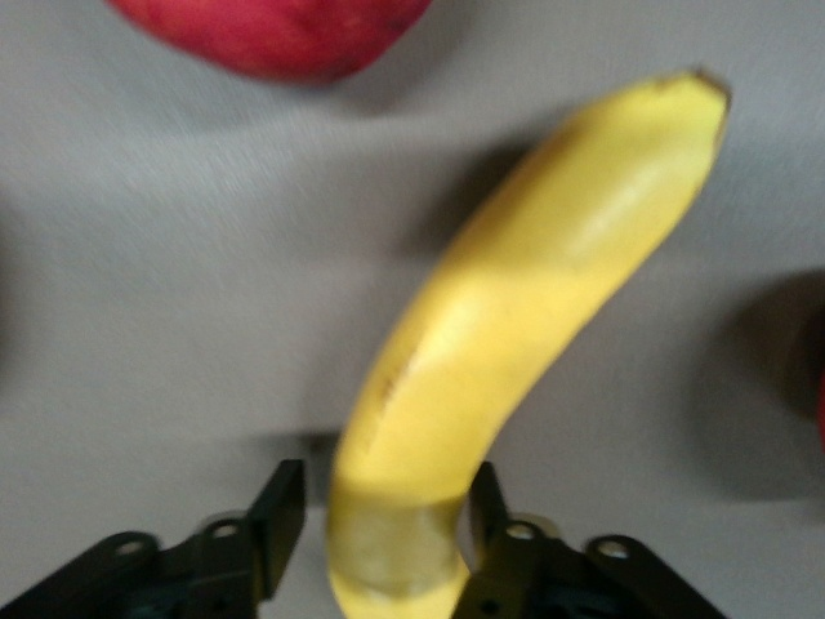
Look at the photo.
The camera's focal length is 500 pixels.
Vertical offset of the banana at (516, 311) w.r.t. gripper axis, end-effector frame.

Nudge it 6.7 centimetres up.

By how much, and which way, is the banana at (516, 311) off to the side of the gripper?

For the banana at (516, 311): 3.3 centimetres right.

